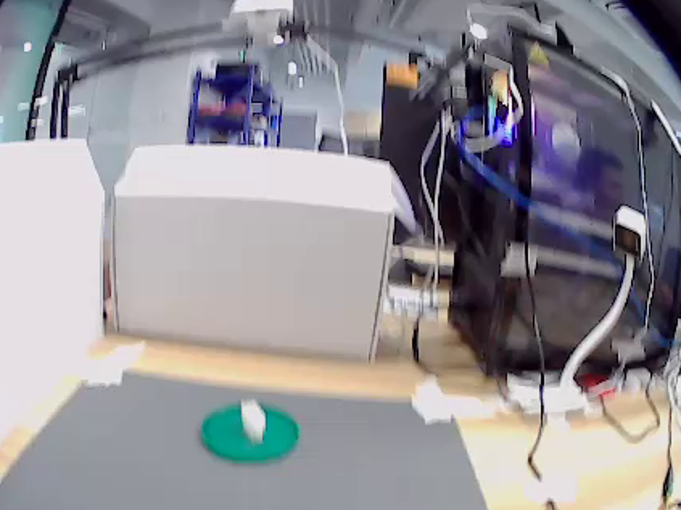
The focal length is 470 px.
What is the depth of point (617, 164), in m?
0.405
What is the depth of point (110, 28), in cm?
284.0
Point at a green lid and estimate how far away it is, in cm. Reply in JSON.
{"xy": [226, 440], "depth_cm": 37.2}
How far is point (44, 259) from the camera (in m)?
0.391
